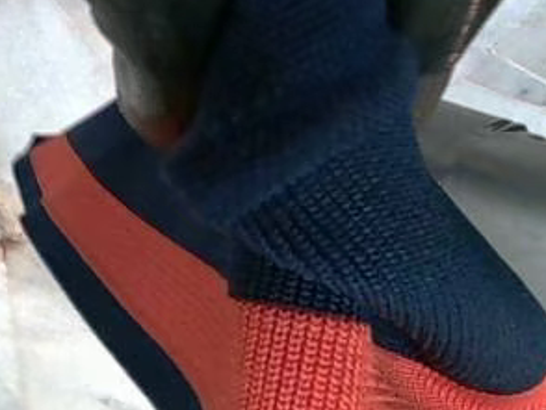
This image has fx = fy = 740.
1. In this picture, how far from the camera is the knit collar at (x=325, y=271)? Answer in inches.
Around 2.5 in.
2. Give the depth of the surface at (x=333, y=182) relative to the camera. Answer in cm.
6.3 cm from the camera.
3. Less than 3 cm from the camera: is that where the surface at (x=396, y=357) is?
No
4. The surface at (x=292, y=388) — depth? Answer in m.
The camera is 0.068 m from the surface at (x=292, y=388).
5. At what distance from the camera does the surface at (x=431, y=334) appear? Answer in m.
Looks like 0.071 m.
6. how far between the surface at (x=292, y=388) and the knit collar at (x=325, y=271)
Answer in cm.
Somewhere around 1.2 cm.
